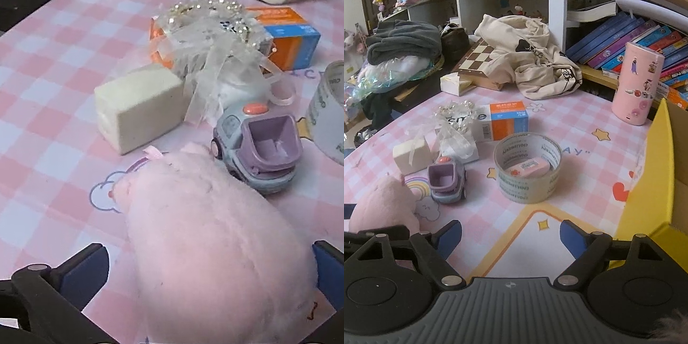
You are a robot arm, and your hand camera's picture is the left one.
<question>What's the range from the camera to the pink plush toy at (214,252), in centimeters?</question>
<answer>12.7 centimeters.</answer>
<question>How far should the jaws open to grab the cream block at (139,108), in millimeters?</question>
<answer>63 millimeters.</answer>
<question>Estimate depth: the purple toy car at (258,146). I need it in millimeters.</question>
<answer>224 millimeters.</answer>
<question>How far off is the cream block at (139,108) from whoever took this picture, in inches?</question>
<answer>8.6 inches.</answer>
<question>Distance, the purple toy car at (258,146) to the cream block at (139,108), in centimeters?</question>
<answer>7.7 centimeters.</answer>
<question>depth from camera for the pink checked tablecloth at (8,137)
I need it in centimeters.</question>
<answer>23.1 centimeters.</answer>
